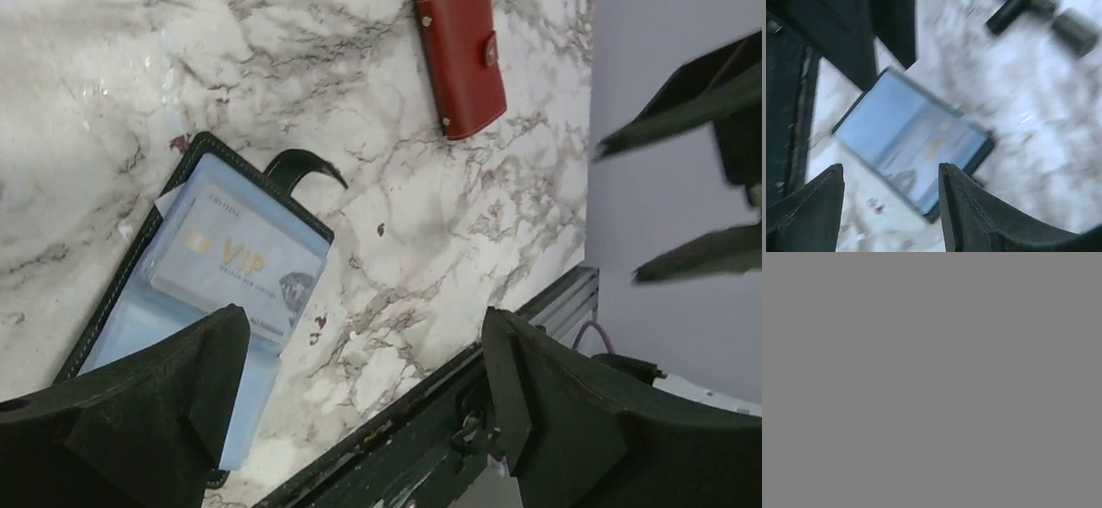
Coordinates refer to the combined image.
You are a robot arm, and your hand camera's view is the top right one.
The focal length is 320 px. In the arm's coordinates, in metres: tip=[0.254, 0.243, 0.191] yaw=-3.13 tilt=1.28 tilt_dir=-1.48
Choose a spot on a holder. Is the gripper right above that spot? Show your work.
Holder: at (911, 140)
Going straight down, the gripper lands at: (950, 218)
Gap right in the picture: about -0.034 m
Gap up in the picture: about 0.077 m
Picture right, in the arm's axes = (cos(yaw), sin(yaw)) = (cos(-3.13), sin(-3.13)) = (-1.000, -0.012)
Picture up, in the arm's axes = (-sin(yaw), cos(yaw)) = (0.012, -1.000)
Move = gap right * picture right + gap up * picture up = -0.034 * (-1.000, -0.012) + 0.077 * (0.012, -1.000) = (0.035, -0.077) m
Target = tip + move = (0.254, 0.243) + (0.035, -0.077) = (0.289, 0.166) m
Length of the move = sqrt(0.035^2 + (-0.077)^2) = 0.085 m
Lined up (within 0.02 m)? 0.085 >= 0.02, so no
